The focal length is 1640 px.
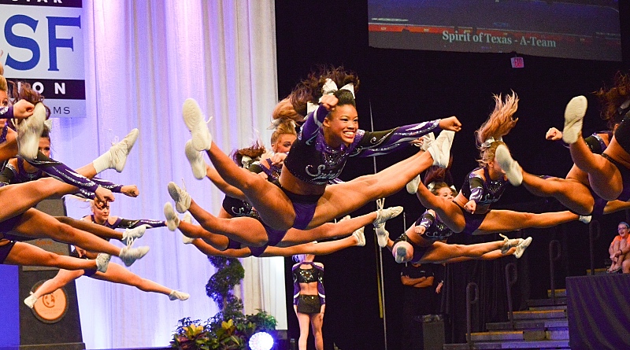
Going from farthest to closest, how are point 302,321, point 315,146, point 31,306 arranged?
point 302,321, point 31,306, point 315,146

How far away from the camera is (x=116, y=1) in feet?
65.6

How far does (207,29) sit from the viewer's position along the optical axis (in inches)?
818

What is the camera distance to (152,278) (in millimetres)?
19719

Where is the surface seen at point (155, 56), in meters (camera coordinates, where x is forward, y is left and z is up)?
(20.44, 1.99, 1.48)

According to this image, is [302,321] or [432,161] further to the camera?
[302,321]

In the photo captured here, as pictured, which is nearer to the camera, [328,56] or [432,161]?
[432,161]

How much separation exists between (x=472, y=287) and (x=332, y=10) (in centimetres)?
387

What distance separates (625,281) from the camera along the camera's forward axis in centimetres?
1406

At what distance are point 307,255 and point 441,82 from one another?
4.39m

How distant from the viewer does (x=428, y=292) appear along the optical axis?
1937 cm

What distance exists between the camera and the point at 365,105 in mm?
21016

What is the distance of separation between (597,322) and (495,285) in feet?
18.4

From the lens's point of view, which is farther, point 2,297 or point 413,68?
point 413,68

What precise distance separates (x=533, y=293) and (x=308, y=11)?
15.1 feet

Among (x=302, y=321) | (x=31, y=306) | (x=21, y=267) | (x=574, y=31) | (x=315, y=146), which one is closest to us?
(x=315, y=146)

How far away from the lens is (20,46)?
18.9 metres

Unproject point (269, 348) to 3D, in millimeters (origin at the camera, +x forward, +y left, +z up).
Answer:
(17062, 472, -1805)

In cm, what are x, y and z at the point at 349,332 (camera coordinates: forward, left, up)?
(2095, -44, -202)

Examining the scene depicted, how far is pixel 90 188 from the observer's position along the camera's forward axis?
10.1 meters

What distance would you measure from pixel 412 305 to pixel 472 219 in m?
7.28

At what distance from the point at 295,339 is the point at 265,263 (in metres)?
1.18

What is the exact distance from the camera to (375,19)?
20.1m
